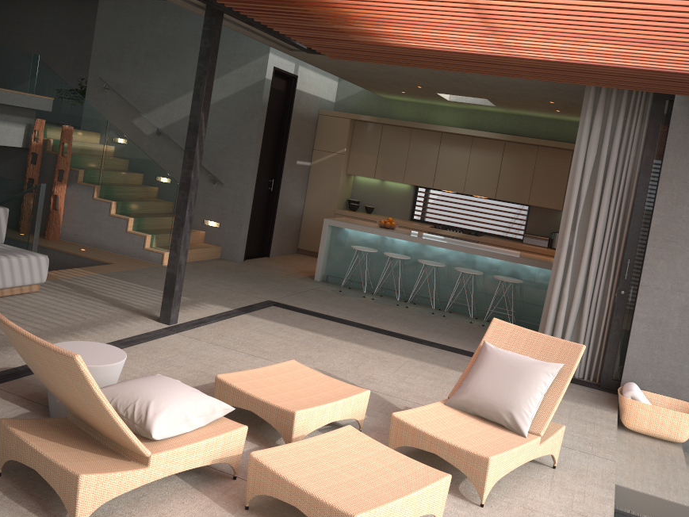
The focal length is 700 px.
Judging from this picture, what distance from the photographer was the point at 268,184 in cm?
1121

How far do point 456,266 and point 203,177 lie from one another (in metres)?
4.08

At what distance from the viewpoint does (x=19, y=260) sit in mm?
6537

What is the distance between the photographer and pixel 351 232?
9993 millimetres

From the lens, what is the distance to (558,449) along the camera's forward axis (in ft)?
15.5

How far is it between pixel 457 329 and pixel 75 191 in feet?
18.4

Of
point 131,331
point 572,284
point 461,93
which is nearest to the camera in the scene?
point 131,331

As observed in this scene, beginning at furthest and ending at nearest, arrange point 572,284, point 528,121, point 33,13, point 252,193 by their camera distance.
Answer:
point 33,13, point 528,121, point 252,193, point 572,284

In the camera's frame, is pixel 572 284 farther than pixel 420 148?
No

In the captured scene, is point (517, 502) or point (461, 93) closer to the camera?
point (517, 502)

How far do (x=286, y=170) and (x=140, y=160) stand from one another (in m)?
2.66

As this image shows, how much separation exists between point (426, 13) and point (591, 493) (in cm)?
316

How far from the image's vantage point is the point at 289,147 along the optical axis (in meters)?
11.3

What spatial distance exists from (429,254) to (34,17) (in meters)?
11.1

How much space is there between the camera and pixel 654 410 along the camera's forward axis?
6.11 meters

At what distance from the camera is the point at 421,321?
8.53 meters

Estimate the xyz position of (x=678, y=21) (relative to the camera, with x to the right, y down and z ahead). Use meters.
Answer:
(1.75, -1.24, 3.59)

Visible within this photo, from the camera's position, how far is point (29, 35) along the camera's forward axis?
1518cm

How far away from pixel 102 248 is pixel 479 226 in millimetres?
6096

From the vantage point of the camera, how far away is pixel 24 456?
3.31 metres

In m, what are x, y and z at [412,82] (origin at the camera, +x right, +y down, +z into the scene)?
(0.93, -2.39, 9.39)

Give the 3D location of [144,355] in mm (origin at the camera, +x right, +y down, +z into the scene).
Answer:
(-1588, 767, 5637)

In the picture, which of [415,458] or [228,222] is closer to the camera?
[415,458]
